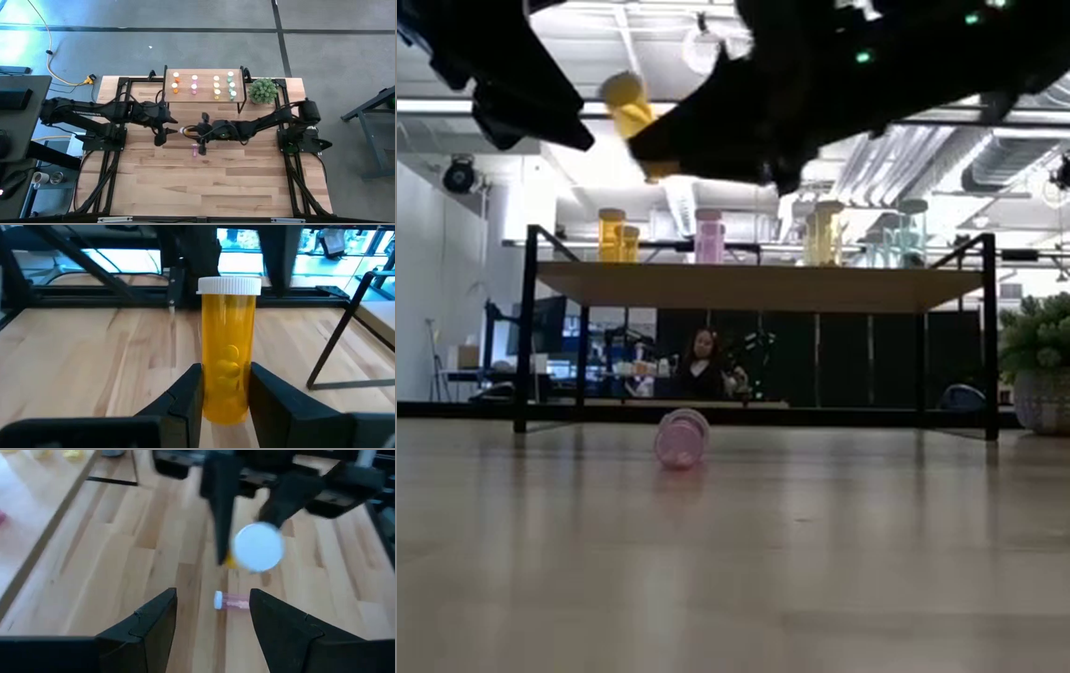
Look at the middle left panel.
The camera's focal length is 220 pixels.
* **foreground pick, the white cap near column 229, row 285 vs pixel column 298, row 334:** the white cap near column 229, row 285
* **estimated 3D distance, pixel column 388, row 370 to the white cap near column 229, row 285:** 42 centimetres
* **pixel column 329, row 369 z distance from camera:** 35 centimetres
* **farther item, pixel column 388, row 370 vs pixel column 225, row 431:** pixel column 388, row 370
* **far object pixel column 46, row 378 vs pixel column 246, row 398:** pixel column 46, row 378
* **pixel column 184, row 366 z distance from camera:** 35 centimetres
